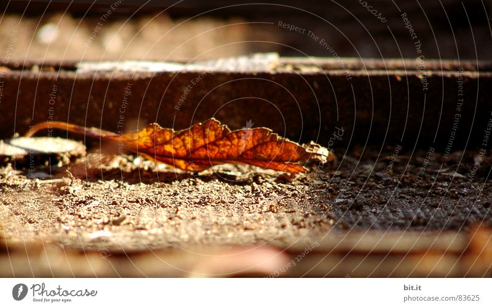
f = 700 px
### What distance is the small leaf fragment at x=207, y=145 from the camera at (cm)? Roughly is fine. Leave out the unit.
19

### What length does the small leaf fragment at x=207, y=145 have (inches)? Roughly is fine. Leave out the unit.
3

